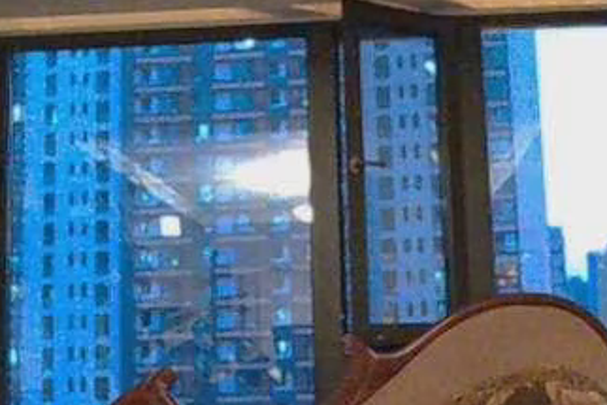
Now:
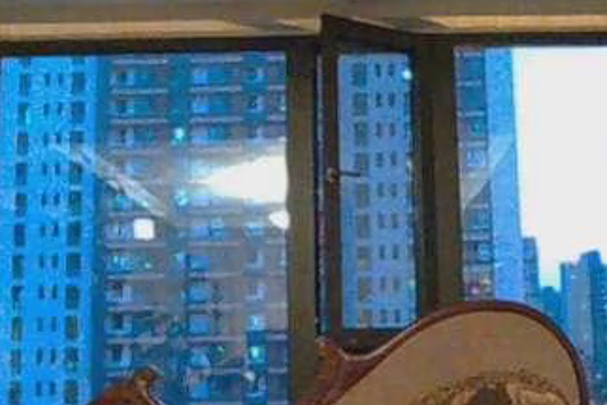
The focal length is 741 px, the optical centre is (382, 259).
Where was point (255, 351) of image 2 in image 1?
[282, 346]
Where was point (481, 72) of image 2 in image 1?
[505, 61]
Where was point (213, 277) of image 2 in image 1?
[239, 273]
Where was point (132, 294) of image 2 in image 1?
[160, 291]
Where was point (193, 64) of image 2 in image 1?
[216, 61]
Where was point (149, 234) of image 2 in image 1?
[176, 231]
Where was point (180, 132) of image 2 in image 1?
[204, 129]
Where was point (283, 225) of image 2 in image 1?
[308, 219]
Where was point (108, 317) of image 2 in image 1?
[137, 314]
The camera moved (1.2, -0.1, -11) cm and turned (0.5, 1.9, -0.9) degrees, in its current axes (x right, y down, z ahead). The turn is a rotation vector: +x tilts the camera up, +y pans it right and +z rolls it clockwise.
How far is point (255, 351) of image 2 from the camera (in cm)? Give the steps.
In image 1: (282, 346)
Lens distortion: small
Without the rotation = (282, 346) rotated by (-0.5, -1.9, 0.9) degrees = (255, 351)
Disparity in x = 255 - 255 = 0 px, too small to triangulate
Depth ~ 300.6 cm
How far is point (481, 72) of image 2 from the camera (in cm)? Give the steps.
In image 1: (505, 61)
Lens distortion: small
Without the rotation = (505, 61) rotated by (-0.5, -1.9, 0.9) degrees = (483, 71)
Disparity in x = 483 - 481 = 2 px, too small to triangulate
Depth ~ 311.4 cm
